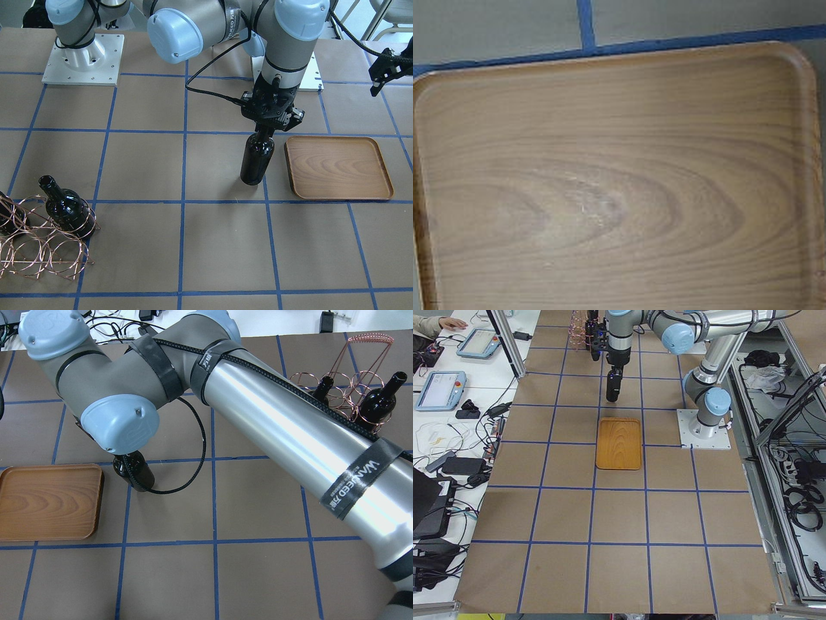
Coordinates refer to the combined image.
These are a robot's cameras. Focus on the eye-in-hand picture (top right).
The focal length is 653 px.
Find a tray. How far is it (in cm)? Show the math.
Location: (615, 202)
Endpoints: (413, 223), (822, 186)
Apparent span = √((822 - 413)² + (223 - 186)²) = 411 px
Real span ≈ 31.1 cm
Depth = focal length × real span / apparent span = 653 × 31.1 / 411 = 49.4 cm
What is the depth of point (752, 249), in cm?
49.9
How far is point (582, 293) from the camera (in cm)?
50.9
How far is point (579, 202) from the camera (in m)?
0.50
